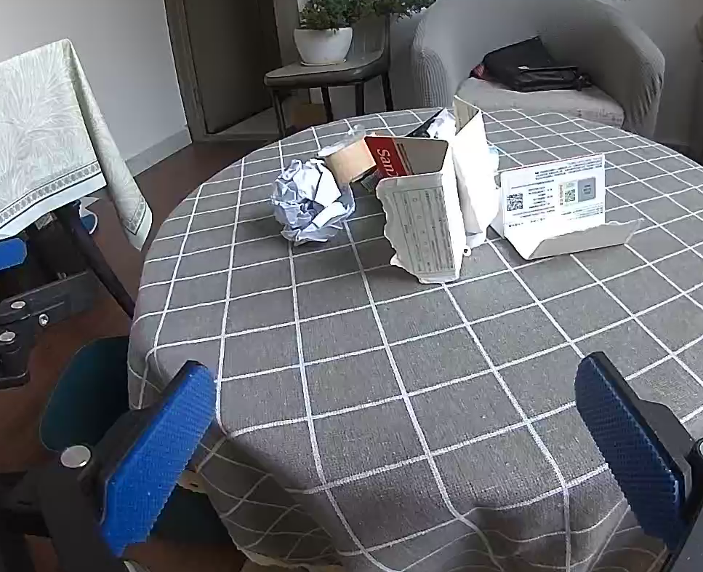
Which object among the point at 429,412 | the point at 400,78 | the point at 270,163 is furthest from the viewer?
the point at 400,78

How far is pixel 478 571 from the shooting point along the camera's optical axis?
213 millimetres

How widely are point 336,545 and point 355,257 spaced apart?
0.17 metres

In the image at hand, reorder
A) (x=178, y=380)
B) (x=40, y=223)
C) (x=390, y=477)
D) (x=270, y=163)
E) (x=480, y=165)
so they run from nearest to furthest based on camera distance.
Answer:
(x=178, y=380) < (x=390, y=477) < (x=480, y=165) < (x=270, y=163) < (x=40, y=223)

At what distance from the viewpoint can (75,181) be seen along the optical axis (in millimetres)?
669

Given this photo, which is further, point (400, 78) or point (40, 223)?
point (400, 78)

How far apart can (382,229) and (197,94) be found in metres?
2.49

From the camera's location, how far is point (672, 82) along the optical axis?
4.093 ft

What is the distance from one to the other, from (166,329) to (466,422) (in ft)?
0.55

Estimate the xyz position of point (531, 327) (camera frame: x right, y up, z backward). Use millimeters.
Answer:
(85, -22, -201)

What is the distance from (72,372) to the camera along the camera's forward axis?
1.874 ft

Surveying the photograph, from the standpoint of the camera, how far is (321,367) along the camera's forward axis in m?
0.20

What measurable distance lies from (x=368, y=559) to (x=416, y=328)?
11.1cm

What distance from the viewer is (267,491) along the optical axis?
0.748 ft

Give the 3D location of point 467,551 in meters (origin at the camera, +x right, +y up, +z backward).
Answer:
(0.053, -0.134, -0.189)

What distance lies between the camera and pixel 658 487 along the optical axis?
6.5 cm

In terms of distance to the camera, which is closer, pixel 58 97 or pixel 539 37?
pixel 58 97

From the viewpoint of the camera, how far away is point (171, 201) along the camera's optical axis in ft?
5.75

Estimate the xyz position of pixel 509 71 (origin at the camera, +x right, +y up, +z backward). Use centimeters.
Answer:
(47.6, 64.7, -118.7)

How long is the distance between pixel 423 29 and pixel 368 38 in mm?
559

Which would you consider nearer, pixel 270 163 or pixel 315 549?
pixel 315 549

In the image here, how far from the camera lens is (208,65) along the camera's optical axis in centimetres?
234.1

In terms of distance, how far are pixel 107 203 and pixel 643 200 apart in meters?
2.13
